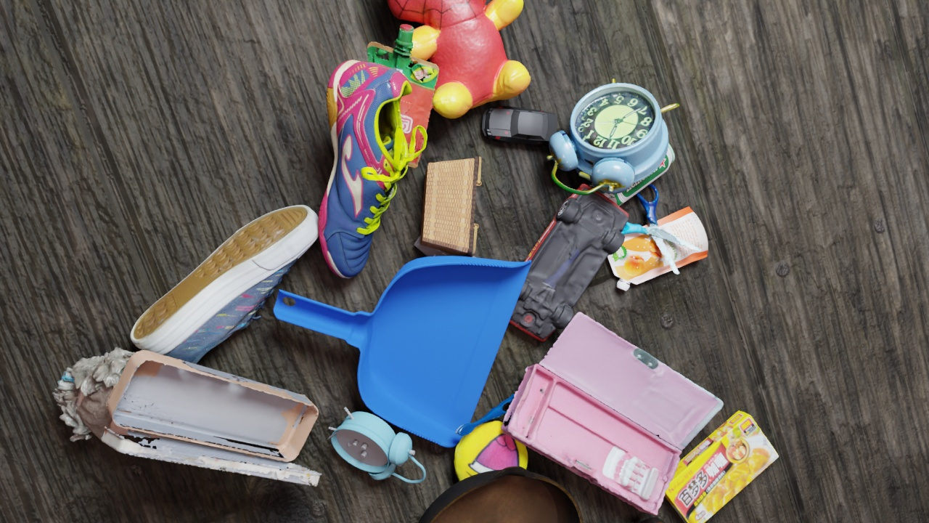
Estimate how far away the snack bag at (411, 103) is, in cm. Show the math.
Opposite edges: (371, 41), (416, 134)
Real span ≈ 11.2 cm
Span in pixels = √((416 − 371)² + (134 − 41)²) = 103 px
Focal length ≈ 670 px
Distance = focal length × real span / span in pixels = 670 × 11.2 / 103 = 72.9 cm
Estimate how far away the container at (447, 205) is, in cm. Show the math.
Opposite edges: (455, 159), (447, 253)
Real span ≈ 10.8 cm
Span in pixels = √((455 − 447)² + (253 − 159)²) = 94 px
Distance = focal length × real span / span in pixels = 670 × 10.8 / 94 = 77.0 cm
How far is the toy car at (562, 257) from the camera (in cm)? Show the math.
Opposite edges: (607, 198), (520, 330)
Real span ≈ 19.0 cm
Span in pixels = √((607 − 520)² + (330 − 198)²) = 158 px
Distance = focal length × real span / span in pixels = 670 × 19.0 / 158 = 80.6 cm
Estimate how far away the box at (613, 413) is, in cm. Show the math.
Opposite edges: (526, 368), (679, 461)
Real span ≈ 21.9 cm
Span in pixels = √((679 − 526)² + (461 − 368)²) = 179 px
Distance = focal length × real span / span in pixels = 670 × 21.9 / 179 = 82.0 cm
